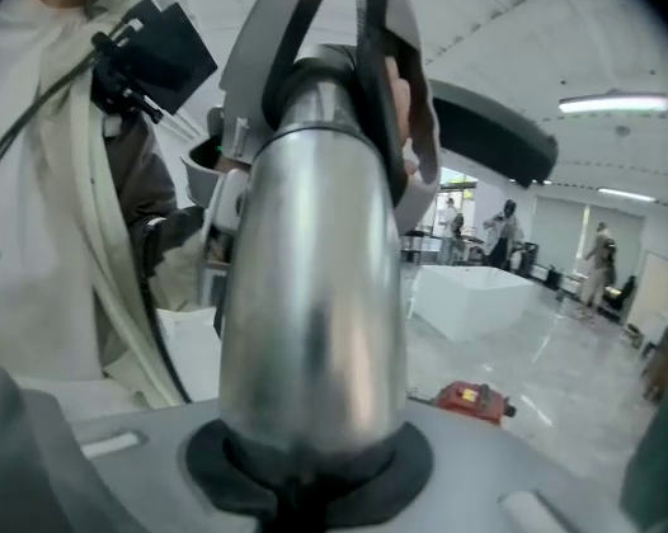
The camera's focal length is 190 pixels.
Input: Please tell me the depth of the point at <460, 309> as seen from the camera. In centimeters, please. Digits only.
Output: 161.6
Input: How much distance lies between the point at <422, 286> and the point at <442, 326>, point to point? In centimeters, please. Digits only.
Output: 52.8
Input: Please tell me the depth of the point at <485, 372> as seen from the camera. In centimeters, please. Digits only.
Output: 124.1
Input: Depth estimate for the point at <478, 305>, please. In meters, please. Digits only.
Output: 1.586
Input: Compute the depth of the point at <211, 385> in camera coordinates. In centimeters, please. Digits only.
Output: 97.6
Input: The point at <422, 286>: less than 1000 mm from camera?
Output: No
